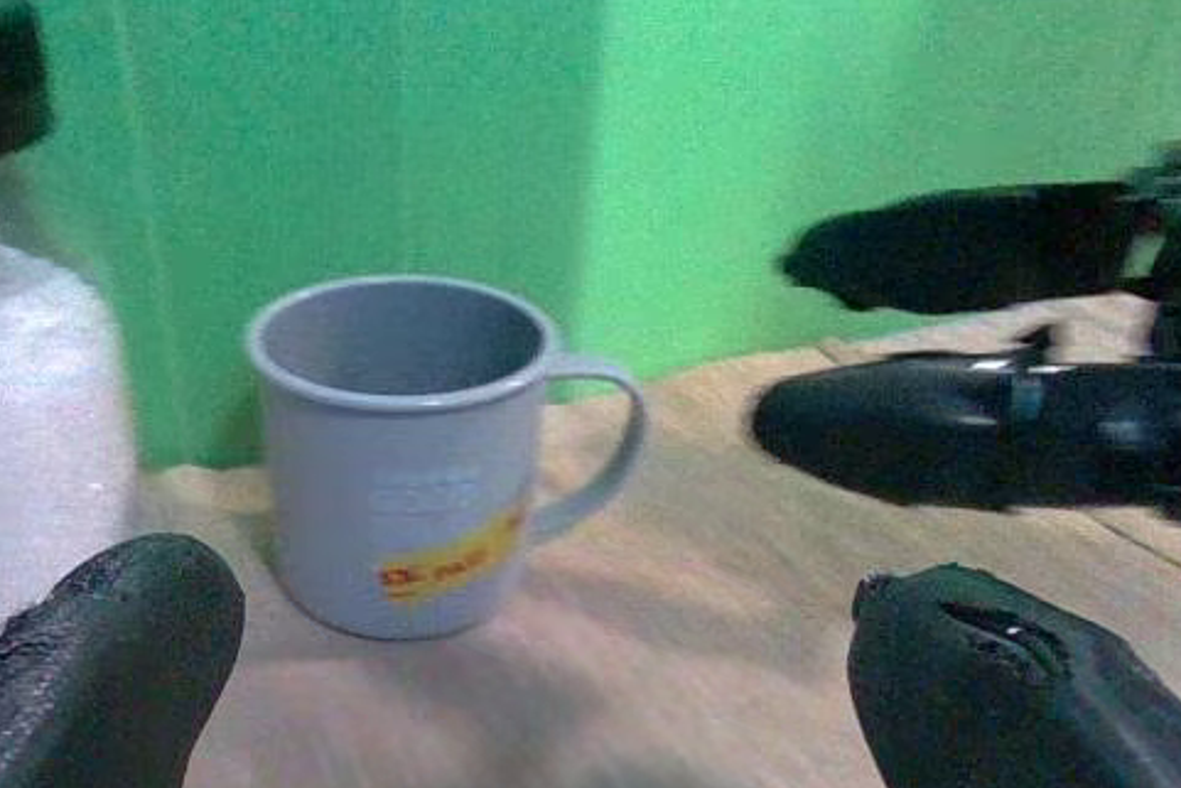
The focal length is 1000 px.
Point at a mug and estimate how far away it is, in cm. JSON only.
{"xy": [396, 462], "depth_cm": 25.2}
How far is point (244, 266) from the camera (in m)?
0.318
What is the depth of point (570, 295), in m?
0.378
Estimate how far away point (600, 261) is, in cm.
37.6
